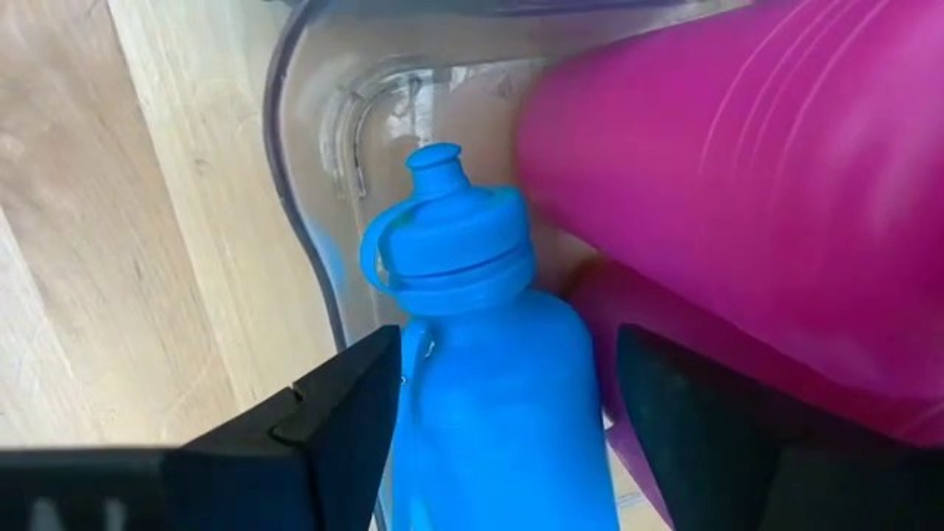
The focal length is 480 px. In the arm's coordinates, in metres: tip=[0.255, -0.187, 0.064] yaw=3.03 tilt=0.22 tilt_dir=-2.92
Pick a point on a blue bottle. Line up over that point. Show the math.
Blue bottle: at (494, 428)
Spot straight below the gripper: (510, 334)
Offset right in the picture ≈ -0.005 m
Offset up in the picture ≈ -0.020 m
Picture right, in the arm's axes = (cos(yaw), sin(yaw)) = (cos(3.03), sin(3.03)) = (-0.994, 0.111)
Picture up, in the arm's axes = (-sin(yaw), cos(yaw)) = (-0.111, -0.994)
Move = offset right × picture right + offset up × picture up = -0.005 × (-0.994, 0.111) + (-0.020) × (-0.111, -0.994) = (0.007, 0.019) m
Goal = tip + move = (0.255, -0.187) + (0.007, 0.019) = (0.262, -0.168) m
Distance to move = √(0.007² + 0.019²) = 0.02025 m
Lined up to begin with (within 0.02 m)? 0.02025 ≥ 0.02, so no
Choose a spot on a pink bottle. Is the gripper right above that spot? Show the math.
Pink bottle: at (739, 192)
Spot straight below the gripper: (510, 334)
Offset right in the picture ≈ 0.029 m
Offset up in the picture ≈ 0.037 m
Picture right, in the arm's axes = (cos(yaw), sin(yaw)) = (cos(3.03), sin(3.03)) = (-0.994, 0.111)
Picture up, in the arm's axes = (-sin(yaw), cos(yaw)) = (-0.111, -0.994)
Move = offset right × picture right + offset up × picture up = 0.029 × (-0.994, 0.111) + 0.037 × (-0.111, -0.994) = (-0.033, -0.034) m
Goal = tip + move = (0.255, -0.187) + (-0.033, -0.034) = (0.222, -0.221) m
Distance to move = √((-0.033)² + (-0.034)²) = 0.047 m
Lined up (within 0.02 m)? 0.047 ≥ 0.02, so no
